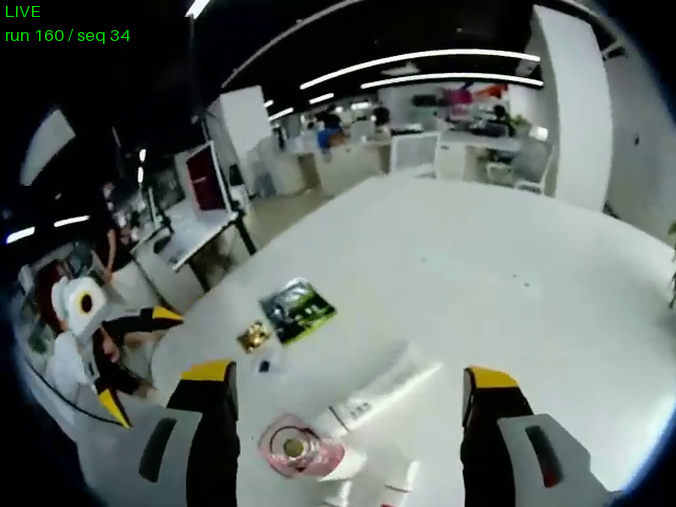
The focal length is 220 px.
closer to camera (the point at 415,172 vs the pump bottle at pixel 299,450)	the pump bottle at pixel 299,450
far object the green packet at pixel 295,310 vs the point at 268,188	the point at 268,188
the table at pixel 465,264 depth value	43 centimeters
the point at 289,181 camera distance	350 centimeters
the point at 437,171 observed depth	174 centimeters
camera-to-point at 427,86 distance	302 centimeters
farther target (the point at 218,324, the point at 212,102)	the point at 212,102
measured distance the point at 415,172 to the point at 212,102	419 centimeters
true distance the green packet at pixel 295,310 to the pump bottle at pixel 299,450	34 centimeters
